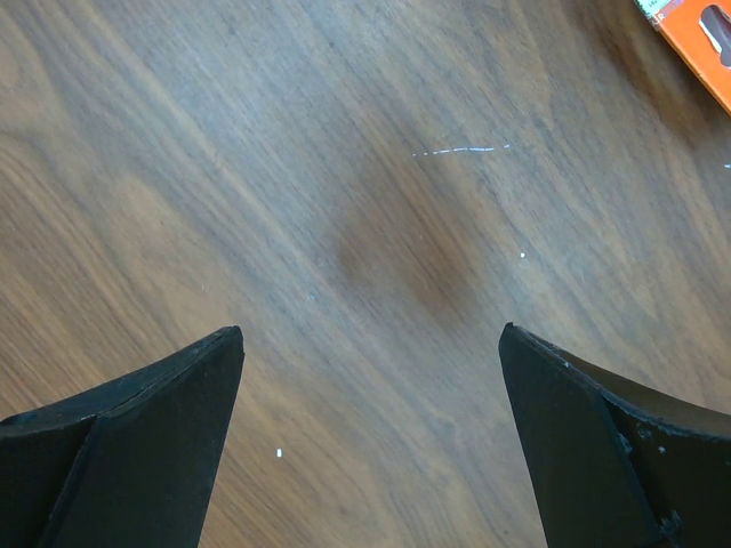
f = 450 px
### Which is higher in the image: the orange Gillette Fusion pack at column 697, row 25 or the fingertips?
the orange Gillette Fusion pack at column 697, row 25

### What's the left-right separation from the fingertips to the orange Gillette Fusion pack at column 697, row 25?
right: 11.2 cm

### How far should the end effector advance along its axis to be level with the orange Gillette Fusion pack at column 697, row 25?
8.3 cm

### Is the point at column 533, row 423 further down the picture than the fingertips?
yes

